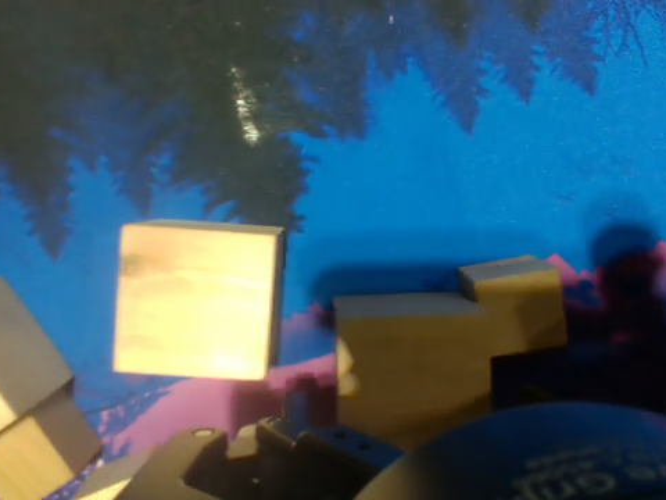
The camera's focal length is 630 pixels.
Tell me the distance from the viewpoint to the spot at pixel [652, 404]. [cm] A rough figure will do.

Depth: 26 centimeters.

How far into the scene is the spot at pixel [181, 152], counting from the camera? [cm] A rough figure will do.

Roughly 25 centimeters.

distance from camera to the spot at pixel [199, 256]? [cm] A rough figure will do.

About 20 centimeters from the camera.

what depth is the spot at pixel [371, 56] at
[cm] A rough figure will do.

Around 24 centimeters.

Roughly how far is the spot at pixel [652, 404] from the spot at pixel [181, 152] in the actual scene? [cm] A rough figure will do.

Around 22 centimeters, point to point.

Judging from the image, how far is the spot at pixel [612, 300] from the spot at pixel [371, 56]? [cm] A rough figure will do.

It comes to 14 centimeters.

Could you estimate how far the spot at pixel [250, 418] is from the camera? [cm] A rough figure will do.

Somewhere near 26 centimeters.

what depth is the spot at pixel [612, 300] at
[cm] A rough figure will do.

Close to 26 centimeters.

